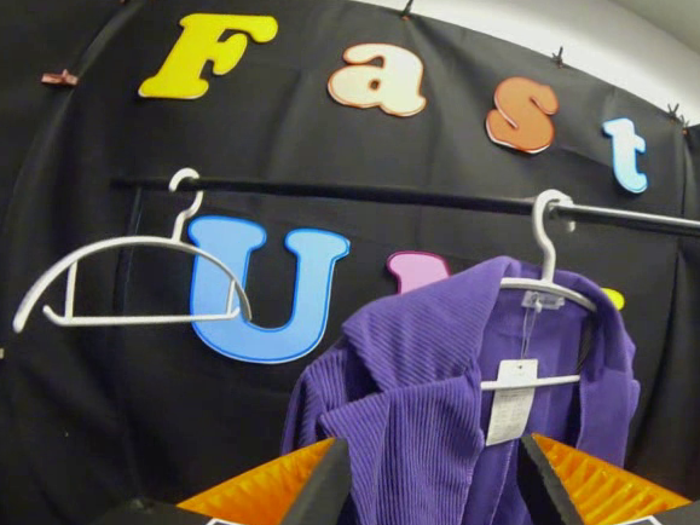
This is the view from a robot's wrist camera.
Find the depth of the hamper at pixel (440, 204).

I don't see any hamper in this image.

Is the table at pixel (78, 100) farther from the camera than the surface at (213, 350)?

I don't see the table anywhere in the frame.

Next, the distance between the surface at (565, 84) and the surface at (382, 130).

Just about 60.3 cm.

which one is more distant the surface at (643, 364) or the surface at (445, 438)

the surface at (643, 364)

